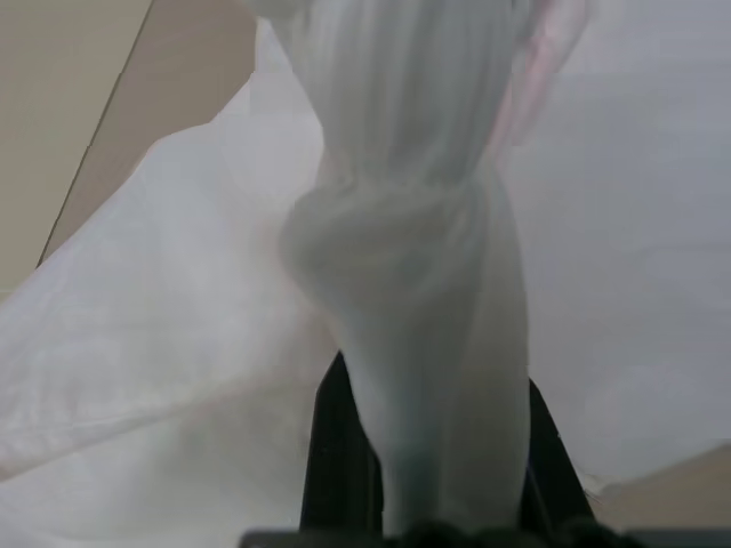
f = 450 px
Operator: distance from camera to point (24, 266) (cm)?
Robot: About 19.8 centimetres
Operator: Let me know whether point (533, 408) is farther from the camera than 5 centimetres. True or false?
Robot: True
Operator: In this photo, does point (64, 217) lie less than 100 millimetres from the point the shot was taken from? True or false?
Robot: False
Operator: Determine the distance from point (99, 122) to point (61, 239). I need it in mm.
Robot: About 72 millimetres
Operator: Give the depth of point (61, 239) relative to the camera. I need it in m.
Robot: About 0.202 metres
